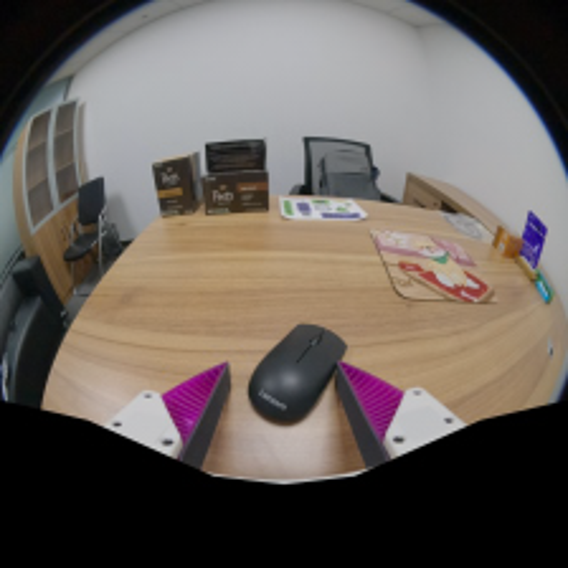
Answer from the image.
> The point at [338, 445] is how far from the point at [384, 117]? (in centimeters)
189.7
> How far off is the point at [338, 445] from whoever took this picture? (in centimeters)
14.0
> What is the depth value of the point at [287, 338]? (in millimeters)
204
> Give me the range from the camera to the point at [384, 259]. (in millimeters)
341
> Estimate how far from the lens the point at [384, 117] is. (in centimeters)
120.1
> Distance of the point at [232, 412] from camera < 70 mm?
no
